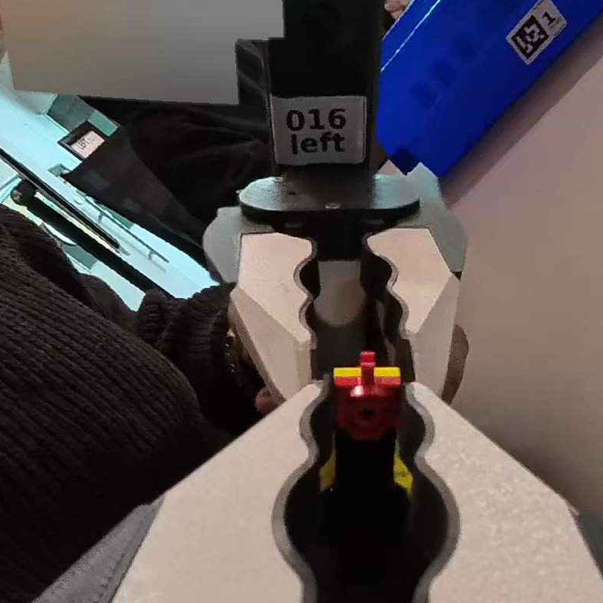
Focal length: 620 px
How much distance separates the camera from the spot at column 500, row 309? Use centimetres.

about 34.7 centimetres

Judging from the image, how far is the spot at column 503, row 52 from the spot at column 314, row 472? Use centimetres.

about 53.5 centimetres

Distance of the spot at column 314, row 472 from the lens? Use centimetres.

about 10.1 centimetres

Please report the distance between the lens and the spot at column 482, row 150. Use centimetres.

about 56.4 centimetres

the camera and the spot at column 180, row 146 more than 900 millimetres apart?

yes

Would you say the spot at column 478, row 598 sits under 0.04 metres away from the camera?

no

